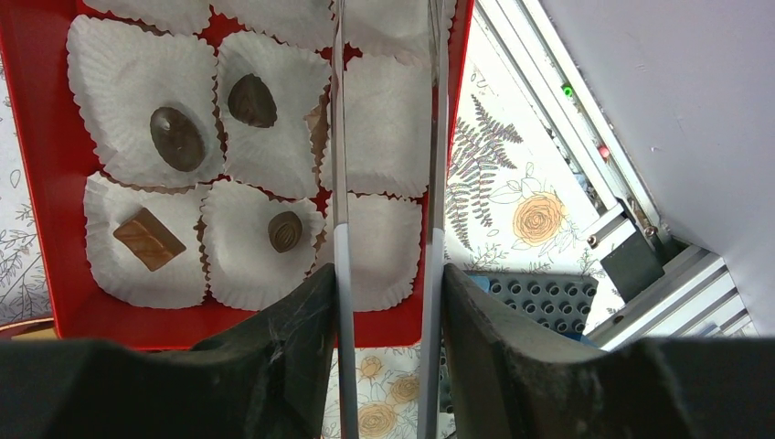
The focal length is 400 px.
1. How far must the arm move sideways so the gripper is aligned with the round dark chocolate seen at x=251, y=101? (Unit: cm) A rough figure will do.
left 8 cm
2. The red box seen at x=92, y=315: still ahead of the fingertips after they advance 3.8 cm in the direction they face? True or false?
false
3. In which lateral direction, left or right, does the red box sit relative to the gripper?
left
